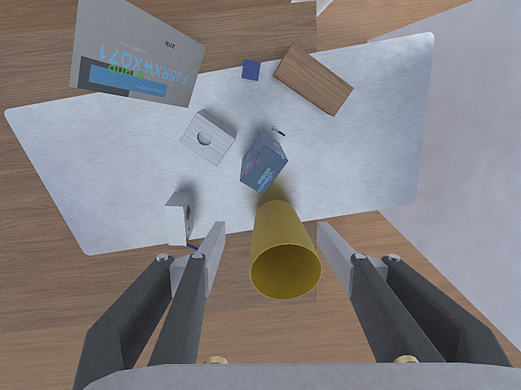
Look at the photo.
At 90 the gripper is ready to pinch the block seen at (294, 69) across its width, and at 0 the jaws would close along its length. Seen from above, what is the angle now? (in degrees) 31
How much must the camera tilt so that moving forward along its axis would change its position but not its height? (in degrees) 66
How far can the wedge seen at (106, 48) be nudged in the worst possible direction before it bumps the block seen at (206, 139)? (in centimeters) 2.0
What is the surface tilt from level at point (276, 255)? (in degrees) 86
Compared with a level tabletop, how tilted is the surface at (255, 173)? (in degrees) 0
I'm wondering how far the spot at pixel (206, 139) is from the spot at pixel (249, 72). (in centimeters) 11.1
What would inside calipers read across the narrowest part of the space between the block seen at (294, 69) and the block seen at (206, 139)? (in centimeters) 10.1
